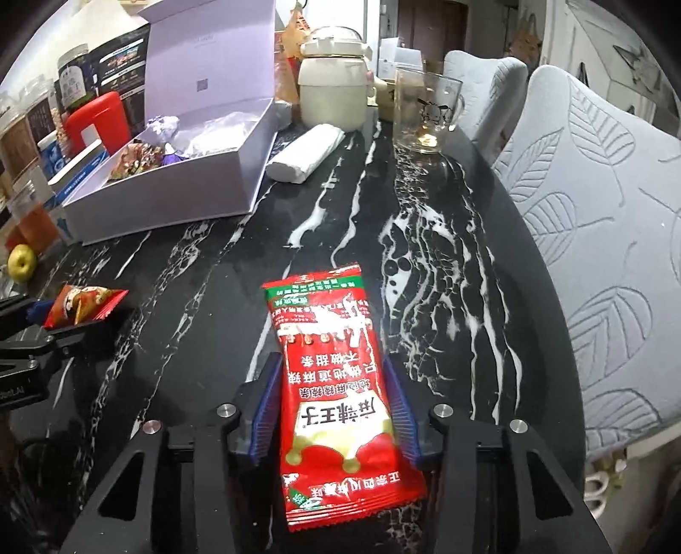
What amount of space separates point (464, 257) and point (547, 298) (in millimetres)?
80

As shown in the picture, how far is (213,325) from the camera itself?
0.468 ft

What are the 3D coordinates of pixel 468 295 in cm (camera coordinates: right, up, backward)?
(8.8, -0.3, -15.7)

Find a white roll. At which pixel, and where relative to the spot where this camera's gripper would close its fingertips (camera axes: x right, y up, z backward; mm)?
(307, 154), offset (-29, 175, -111)

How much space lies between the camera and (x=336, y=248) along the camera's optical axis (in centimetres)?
18.1

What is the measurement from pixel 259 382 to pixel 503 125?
57.1 centimetres

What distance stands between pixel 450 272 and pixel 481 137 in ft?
1.36

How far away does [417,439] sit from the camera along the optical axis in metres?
0.07

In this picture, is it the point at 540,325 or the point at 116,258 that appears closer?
the point at 540,325

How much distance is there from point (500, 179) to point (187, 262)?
40.7cm

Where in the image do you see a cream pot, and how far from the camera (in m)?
(334, 89), 0.263 m

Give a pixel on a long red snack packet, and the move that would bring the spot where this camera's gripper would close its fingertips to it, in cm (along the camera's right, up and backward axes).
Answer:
(336, 383), offset (-0.1, -0.4, 1.9)

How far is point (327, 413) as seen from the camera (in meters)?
0.10

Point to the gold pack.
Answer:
(81, 305)

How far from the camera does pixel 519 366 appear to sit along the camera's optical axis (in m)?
0.12

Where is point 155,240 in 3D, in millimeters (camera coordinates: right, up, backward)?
(-160, 45, -191)

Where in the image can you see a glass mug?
(425,111)

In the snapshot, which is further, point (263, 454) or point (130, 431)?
point (130, 431)

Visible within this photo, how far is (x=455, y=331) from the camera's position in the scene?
141 mm

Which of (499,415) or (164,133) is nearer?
(499,415)

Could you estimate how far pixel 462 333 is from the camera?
5.52 inches

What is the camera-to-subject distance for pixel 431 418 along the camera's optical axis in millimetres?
74
